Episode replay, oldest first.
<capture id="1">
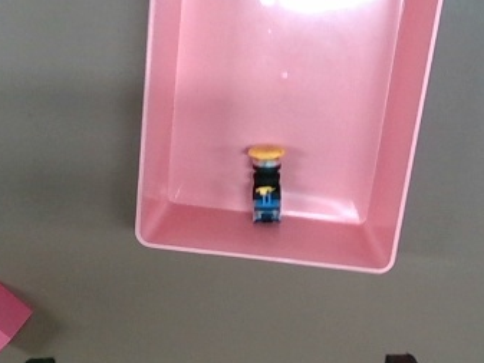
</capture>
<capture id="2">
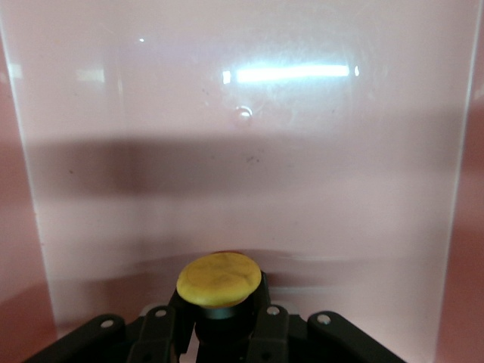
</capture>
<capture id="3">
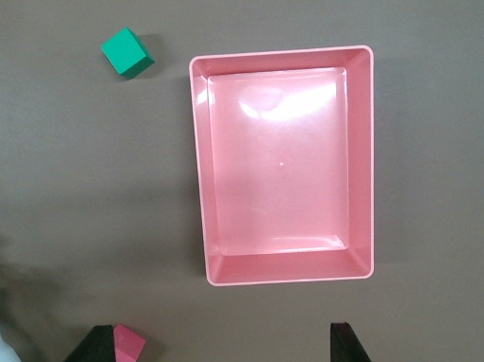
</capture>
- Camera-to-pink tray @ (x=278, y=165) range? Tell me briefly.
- 0.600 metres, roughly.
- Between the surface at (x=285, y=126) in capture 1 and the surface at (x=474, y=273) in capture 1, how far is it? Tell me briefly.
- Straight line: 0.270 metres.
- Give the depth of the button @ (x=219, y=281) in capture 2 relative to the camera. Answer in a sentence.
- It's roughly 0.131 metres from the lens.
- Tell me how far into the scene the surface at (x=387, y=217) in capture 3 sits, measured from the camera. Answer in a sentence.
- That's 0.606 metres.
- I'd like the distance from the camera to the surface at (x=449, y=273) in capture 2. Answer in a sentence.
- That's 0.154 metres.
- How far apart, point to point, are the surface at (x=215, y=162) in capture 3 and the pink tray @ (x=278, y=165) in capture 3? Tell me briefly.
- About 0.104 metres, straight-line.
